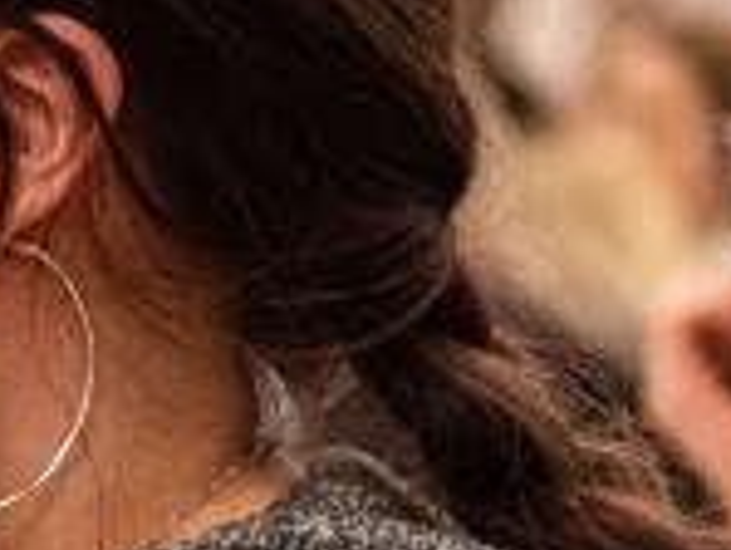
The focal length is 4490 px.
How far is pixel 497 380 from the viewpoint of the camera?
1472mm

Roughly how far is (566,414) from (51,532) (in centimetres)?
19

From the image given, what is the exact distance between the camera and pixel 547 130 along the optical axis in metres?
5.86

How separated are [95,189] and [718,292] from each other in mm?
1416

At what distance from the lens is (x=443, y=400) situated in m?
1.46

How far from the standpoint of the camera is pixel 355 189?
143cm

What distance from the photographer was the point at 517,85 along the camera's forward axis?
5.82 m

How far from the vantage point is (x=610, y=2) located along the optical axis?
7398 mm

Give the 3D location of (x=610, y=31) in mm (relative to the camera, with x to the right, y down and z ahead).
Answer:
(366, -366, 6862)

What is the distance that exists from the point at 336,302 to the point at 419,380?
0.05m

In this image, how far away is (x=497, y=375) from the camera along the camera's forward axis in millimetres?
1474

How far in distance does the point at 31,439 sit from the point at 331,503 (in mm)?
98

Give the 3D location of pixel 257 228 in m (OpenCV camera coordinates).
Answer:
(-0.03, -0.01, 1.41)

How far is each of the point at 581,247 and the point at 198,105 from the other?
11.2 ft

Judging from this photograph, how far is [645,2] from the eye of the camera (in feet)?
22.5

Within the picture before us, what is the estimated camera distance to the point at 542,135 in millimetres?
5651

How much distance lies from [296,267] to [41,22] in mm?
121

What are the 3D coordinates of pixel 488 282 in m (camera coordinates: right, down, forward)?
(0.04, 0.00, 1.54)
